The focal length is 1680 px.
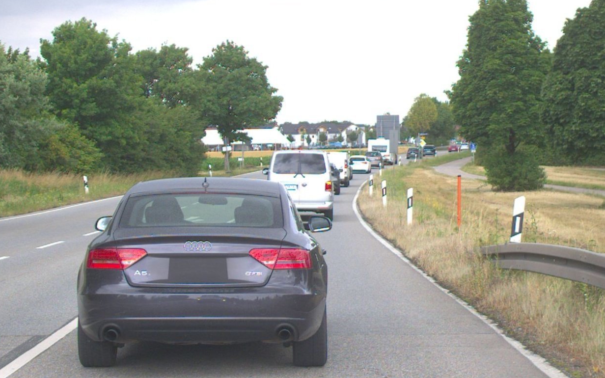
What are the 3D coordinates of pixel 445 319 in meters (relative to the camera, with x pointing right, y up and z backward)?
(1.39, -1.27, -16.43)

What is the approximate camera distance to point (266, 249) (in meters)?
11.2

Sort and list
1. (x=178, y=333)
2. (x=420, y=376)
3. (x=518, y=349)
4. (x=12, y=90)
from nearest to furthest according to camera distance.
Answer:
(x=178, y=333), (x=420, y=376), (x=518, y=349), (x=12, y=90)

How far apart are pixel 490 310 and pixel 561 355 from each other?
4412 millimetres

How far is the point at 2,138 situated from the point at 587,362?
63937 millimetres

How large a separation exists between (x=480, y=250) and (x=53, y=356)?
39.7 ft

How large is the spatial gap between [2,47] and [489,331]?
6198 cm

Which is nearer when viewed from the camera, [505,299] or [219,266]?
[219,266]

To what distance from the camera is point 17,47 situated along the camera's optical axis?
76.6 m

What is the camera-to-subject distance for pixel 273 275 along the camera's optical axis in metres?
11.0

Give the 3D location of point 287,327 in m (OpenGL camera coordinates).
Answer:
(-0.10, -0.91, -11.16)

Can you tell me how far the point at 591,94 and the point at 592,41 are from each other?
7.61ft

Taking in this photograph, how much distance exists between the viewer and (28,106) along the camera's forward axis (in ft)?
246

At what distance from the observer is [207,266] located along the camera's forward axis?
11227 mm

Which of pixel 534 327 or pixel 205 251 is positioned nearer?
pixel 205 251

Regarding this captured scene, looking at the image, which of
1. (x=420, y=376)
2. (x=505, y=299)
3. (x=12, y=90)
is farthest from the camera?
(x=12, y=90)

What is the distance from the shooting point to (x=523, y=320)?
15388mm

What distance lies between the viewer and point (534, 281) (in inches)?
715

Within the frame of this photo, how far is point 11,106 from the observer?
244 feet

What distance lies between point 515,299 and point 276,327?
674 centimetres

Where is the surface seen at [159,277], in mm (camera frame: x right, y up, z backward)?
(-956, -589, -11242)

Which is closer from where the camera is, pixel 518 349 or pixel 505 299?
pixel 518 349

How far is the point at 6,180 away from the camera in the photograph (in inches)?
2452
